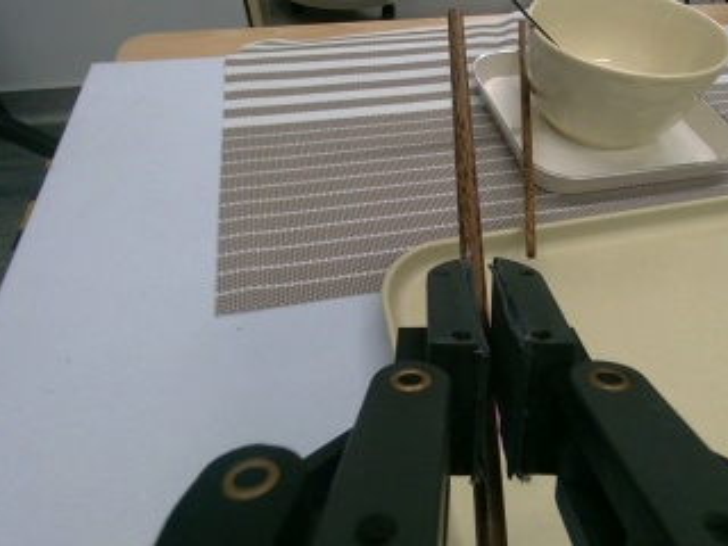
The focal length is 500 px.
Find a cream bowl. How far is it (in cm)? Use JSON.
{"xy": [640, 55], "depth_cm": 34.1}
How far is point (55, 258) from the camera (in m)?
0.247
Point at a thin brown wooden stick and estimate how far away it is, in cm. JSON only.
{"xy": [522, 23], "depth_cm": 30.4}
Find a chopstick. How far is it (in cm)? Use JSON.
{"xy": [490, 494], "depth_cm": 8.4}
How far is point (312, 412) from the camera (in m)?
0.200
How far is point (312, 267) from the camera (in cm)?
25.0
